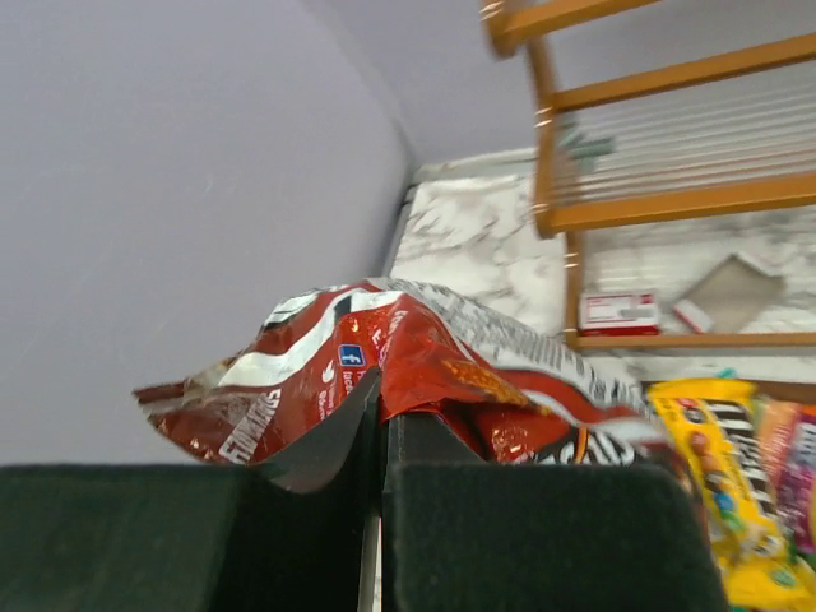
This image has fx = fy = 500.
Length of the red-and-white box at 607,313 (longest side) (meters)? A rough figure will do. approximately 0.07 m
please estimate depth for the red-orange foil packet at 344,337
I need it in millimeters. approximately 158 mm
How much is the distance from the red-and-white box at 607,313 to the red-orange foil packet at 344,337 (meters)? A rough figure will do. approximately 0.37 m
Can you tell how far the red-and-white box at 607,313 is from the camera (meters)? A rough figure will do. approximately 0.46 m
